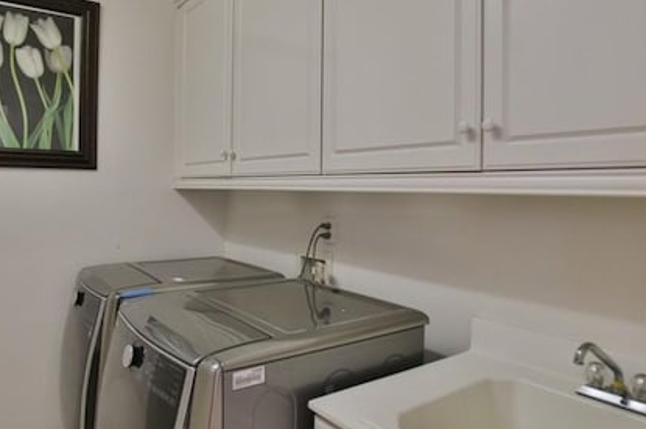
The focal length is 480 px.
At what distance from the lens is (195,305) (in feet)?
4.93

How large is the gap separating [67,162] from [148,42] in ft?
2.32

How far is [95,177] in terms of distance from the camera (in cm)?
229

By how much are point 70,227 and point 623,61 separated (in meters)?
2.22

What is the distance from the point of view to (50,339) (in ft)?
7.27

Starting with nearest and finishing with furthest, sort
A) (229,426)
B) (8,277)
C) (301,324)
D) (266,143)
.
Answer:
(229,426) < (301,324) < (266,143) < (8,277)

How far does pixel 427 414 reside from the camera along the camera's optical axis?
106cm

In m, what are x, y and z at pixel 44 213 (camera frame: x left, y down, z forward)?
(1.24, -0.01, 2.17)

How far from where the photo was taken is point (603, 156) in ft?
2.73

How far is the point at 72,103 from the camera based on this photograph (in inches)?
86.8

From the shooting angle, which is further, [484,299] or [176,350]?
[484,299]

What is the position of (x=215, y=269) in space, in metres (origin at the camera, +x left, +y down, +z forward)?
(0.48, 0.25, 2.19)

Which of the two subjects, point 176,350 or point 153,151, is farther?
point 153,151

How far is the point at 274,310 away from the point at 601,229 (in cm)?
91

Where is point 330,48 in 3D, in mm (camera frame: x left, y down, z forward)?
(-24, -488, 1404)

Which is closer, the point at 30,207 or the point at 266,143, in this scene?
the point at 266,143

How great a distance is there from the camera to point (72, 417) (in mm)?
2000

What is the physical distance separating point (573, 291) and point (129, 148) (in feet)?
6.66

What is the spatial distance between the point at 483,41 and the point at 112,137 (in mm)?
1887

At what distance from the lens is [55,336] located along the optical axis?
7.30ft

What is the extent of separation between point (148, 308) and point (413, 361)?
2.64ft

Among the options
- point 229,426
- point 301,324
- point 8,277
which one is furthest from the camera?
point 8,277

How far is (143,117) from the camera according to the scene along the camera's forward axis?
240 centimetres
